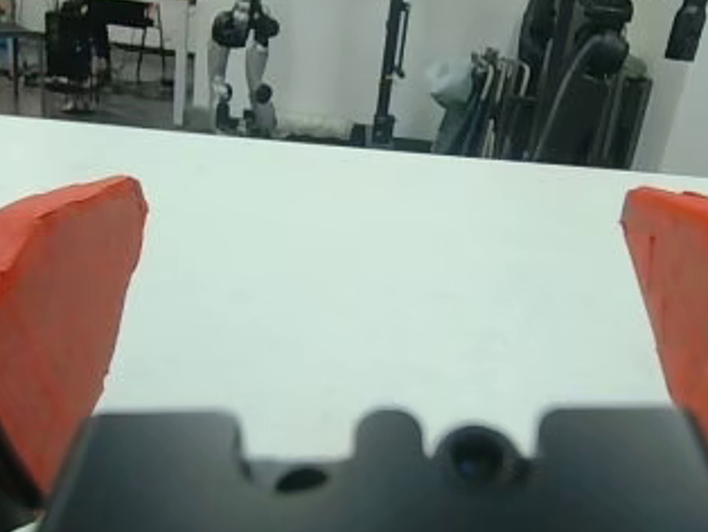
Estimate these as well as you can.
depth to the spot at pixel column 303, row 355: 29 cm.
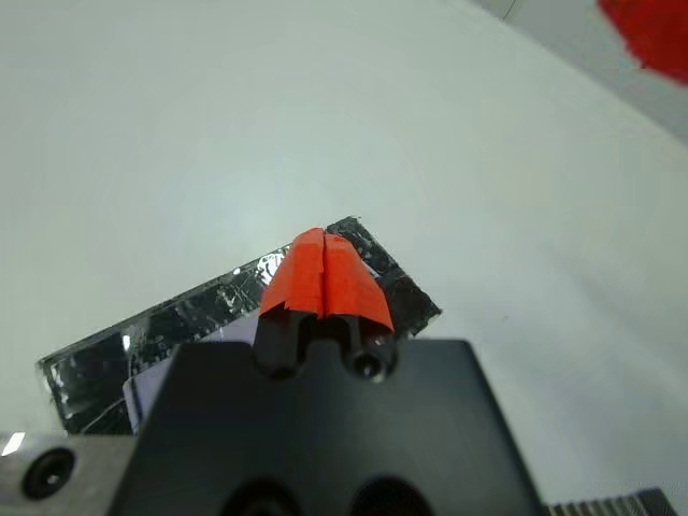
depth to the spot at pixel column 499, row 175: 27 cm.
